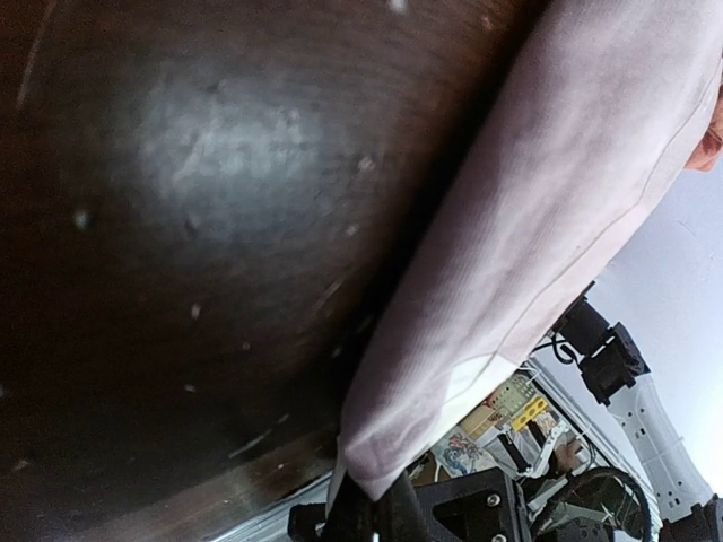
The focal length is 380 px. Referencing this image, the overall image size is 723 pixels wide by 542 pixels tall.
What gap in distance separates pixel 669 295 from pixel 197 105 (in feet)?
2.616

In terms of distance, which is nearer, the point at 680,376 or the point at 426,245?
the point at 426,245

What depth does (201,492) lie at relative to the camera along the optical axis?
7.7cm

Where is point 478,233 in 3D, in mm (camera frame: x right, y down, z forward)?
(15, -7, 51)

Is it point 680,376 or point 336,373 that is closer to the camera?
point 336,373

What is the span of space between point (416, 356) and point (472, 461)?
0.705 m

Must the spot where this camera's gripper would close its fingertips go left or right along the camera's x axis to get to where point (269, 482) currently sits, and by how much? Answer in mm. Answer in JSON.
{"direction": "left", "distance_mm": 34}

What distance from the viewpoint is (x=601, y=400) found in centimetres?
43.9

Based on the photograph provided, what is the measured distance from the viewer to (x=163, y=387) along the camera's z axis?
4.0cm

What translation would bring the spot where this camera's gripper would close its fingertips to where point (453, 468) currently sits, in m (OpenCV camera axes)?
(0.155, 0.304, 0.566)

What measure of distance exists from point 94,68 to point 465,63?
3.5cm

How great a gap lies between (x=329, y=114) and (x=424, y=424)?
0.082m

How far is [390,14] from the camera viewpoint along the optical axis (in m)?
0.026

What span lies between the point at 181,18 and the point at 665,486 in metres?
0.547

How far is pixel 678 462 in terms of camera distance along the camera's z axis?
1.063 feet

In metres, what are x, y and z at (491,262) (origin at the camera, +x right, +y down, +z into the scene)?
(0.019, -0.003, 0.059)

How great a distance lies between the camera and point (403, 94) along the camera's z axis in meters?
0.034

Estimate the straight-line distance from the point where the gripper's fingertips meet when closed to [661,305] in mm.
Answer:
746

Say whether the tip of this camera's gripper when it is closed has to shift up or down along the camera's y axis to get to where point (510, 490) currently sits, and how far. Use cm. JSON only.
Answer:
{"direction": "down", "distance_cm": 4.7}

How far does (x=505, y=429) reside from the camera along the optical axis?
2.682 ft

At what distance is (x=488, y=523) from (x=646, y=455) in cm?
38.1

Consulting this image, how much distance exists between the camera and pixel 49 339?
0.025 metres

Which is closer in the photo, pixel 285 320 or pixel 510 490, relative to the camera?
pixel 285 320

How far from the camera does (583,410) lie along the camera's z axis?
28.08 inches

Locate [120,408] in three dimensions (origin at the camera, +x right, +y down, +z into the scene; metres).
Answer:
(-0.030, 0.015, 0.037)

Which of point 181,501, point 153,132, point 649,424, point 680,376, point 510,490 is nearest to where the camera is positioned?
point 153,132

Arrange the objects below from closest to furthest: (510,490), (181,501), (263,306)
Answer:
(263,306)
(181,501)
(510,490)
